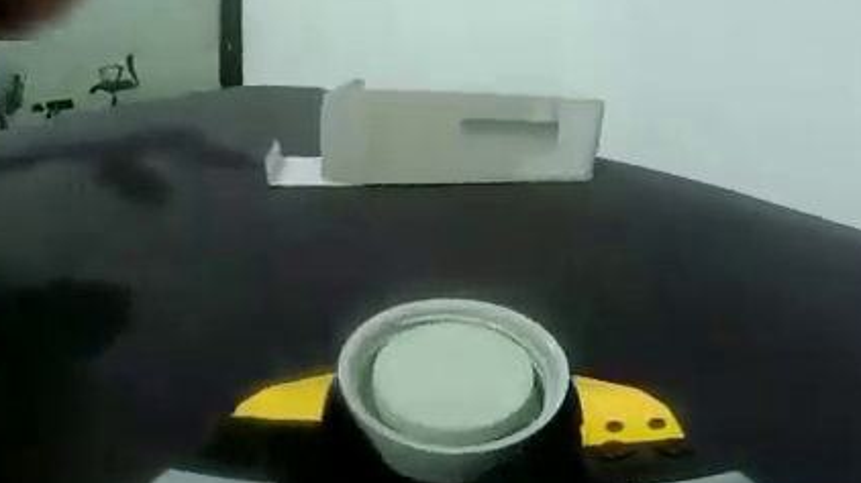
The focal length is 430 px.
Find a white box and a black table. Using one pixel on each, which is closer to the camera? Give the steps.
White box: pixel (462, 137), depth ≈ 29.5 cm
Black table: pixel (790, 306), depth ≈ 16.8 cm
Comparison: 16.8 < 29.5
Closer to the camera: black table
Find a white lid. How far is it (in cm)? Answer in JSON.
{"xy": [456, 382], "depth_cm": 10.4}
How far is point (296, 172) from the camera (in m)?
0.299
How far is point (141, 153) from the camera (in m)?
0.323
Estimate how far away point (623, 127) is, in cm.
41.8
